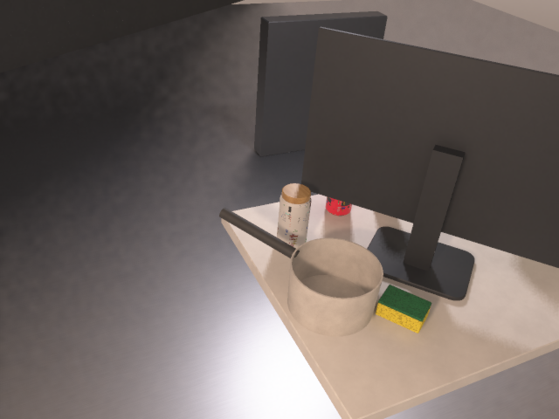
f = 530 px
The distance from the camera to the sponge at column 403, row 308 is 0.979 meters.
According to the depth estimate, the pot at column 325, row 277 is 1.085 meters from the camera.
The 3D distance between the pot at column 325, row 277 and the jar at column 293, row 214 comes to 0.143 meters.
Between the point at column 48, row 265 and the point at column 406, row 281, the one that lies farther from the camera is the point at column 48, row 265.
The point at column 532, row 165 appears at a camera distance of 0.943 meters.
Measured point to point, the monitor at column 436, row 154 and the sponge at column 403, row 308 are 0.290 meters apart.
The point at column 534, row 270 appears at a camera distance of 1.160 meters.
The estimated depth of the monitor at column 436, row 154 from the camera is 0.980 meters.
